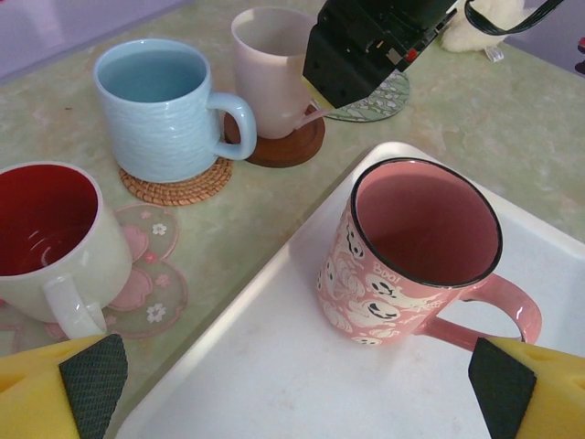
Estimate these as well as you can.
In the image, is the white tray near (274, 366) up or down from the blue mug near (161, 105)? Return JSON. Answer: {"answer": "down"}
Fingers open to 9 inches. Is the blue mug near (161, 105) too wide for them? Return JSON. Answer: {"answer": false}
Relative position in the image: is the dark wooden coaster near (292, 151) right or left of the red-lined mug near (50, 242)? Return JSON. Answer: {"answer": "right"}
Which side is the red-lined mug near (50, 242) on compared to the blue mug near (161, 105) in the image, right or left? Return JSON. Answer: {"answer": "left"}
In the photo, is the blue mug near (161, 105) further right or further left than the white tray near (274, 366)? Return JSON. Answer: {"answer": "left"}
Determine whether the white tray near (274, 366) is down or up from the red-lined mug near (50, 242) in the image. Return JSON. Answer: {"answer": "down"}
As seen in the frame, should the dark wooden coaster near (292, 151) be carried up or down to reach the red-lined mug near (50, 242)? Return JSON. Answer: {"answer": "down"}
